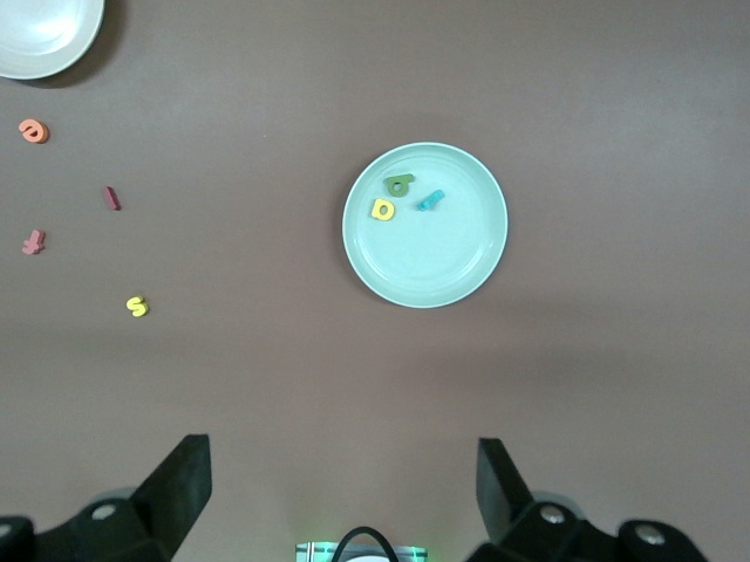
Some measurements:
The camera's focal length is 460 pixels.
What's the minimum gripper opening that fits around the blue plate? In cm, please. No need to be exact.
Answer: 20cm
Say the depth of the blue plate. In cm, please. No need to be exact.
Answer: 57cm
